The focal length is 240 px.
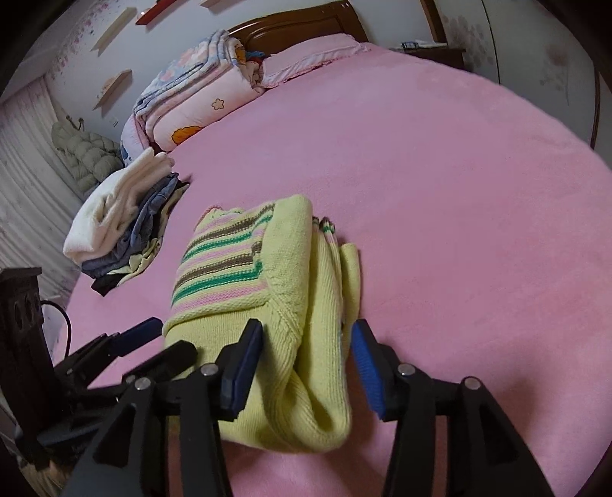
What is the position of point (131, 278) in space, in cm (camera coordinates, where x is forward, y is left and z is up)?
(38.5, 36.6, -3.1)

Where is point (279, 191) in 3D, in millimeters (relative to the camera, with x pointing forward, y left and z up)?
(300, 37, 95)

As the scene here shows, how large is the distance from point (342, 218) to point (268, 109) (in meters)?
0.646

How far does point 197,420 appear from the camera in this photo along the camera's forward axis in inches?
2.00

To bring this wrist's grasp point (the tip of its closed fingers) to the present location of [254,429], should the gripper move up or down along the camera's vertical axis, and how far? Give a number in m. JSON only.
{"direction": "down", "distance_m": 0.049}

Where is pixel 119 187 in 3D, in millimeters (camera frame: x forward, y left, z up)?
(335, 372, 151)

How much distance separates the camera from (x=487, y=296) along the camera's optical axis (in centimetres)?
12.0

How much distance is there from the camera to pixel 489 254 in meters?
0.134

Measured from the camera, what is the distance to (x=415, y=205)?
0.193 metres

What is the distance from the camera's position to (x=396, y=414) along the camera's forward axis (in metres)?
0.063

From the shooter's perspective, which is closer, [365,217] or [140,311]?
[365,217]

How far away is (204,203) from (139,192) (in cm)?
17.3

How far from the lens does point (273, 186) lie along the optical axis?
0.315 m

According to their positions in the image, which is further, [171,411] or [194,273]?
[194,273]

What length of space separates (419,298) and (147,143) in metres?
1.451

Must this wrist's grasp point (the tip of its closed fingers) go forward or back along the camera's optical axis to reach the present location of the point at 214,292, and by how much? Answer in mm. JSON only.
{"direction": "forward", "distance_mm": 27}

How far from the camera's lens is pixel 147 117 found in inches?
33.91

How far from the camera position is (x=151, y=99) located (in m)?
0.779

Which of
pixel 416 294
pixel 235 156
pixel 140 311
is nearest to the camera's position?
pixel 416 294

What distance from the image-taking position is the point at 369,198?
22.3cm

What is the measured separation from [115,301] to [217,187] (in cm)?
32.8

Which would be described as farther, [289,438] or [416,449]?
[289,438]

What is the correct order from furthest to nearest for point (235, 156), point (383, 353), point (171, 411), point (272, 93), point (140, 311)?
point (272, 93), point (235, 156), point (140, 311), point (383, 353), point (171, 411)

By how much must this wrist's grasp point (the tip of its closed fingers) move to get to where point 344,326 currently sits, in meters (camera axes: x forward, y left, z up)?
(0.023, -0.024, -0.006)

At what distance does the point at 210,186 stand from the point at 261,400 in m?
0.432

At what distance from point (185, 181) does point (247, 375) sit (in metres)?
0.597

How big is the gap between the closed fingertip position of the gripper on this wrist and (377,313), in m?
0.053
